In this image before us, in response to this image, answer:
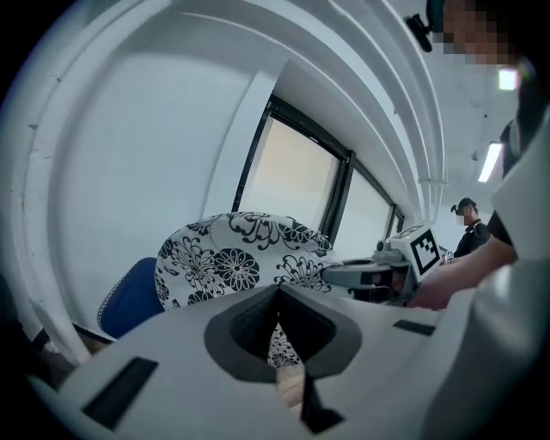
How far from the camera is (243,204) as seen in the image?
2.746ft

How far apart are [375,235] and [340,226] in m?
1.043

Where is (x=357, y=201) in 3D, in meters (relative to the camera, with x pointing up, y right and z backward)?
(0.217, 0.939, -1.335)

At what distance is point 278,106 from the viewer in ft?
2.338

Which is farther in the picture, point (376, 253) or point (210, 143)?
point (210, 143)

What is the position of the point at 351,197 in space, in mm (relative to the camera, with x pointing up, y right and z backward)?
(250, 816, -1268)

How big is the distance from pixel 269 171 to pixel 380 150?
3.417ft

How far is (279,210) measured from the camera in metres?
0.960

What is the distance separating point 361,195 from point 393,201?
1132 mm

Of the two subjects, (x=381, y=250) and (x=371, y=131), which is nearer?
(x=381, y=250)

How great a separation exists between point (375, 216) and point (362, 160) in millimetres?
925

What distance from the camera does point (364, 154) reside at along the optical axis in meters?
1.036

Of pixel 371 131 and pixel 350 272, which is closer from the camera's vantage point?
pixel 350 272

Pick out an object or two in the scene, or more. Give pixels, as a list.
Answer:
- cushion (241, 259)
- blue chair (130, 302)

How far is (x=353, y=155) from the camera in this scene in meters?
1.067

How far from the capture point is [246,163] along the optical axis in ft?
2.338

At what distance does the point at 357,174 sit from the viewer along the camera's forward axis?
1.267 meters

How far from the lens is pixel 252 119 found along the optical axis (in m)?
0.419
